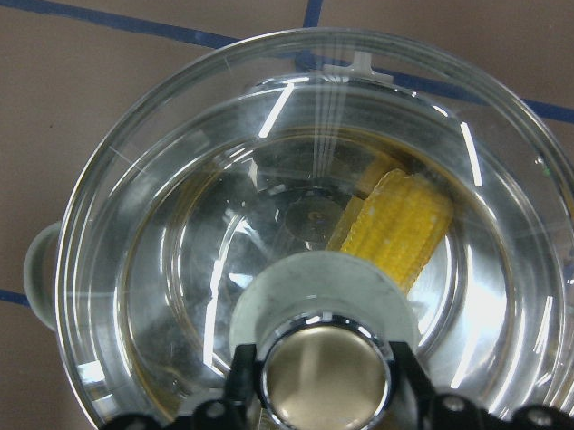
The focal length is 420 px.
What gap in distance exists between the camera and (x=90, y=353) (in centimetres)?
20.1

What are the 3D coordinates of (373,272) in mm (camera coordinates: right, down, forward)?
(32, 22, 156)

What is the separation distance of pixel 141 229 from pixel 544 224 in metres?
0.190

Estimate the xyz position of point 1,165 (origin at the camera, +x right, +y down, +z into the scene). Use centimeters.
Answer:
(-22.9, -4.0, 33.8)

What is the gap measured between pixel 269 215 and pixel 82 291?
125 mm

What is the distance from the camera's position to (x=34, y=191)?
0.341 meters

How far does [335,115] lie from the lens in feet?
0.656

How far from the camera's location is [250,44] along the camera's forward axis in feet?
0.612

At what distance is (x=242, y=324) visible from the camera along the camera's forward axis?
0.159 m

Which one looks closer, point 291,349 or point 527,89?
point 291,349

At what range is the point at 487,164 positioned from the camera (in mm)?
191

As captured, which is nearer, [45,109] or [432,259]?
[432,259]

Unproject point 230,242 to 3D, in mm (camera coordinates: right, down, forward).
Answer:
(-37, 18, 281)

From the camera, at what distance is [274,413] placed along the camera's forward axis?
0.451 ft

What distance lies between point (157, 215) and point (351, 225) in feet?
0.382

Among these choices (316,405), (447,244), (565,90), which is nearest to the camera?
(316,405)

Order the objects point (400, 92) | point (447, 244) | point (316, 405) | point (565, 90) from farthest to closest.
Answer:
1. point (565, 90)
2. point (447, 244)
3. point (400, 92)
4. point (316, 405)

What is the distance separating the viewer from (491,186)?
19.4 cm

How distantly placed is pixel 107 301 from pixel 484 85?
0.660 ft

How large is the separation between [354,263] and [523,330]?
11.9 cm

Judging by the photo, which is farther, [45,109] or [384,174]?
[45,109]

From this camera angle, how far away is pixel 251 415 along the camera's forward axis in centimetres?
13.4

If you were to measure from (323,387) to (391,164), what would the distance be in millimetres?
145
